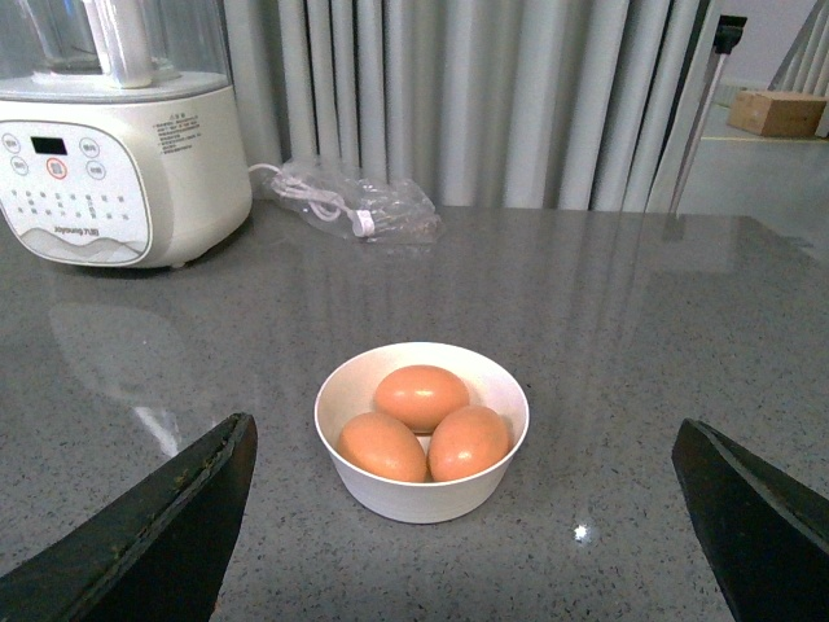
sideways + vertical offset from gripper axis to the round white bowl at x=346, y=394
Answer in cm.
left: 5.1 and down: 12.9
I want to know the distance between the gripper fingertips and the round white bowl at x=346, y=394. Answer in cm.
22.3
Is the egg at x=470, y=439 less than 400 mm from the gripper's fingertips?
Yes.
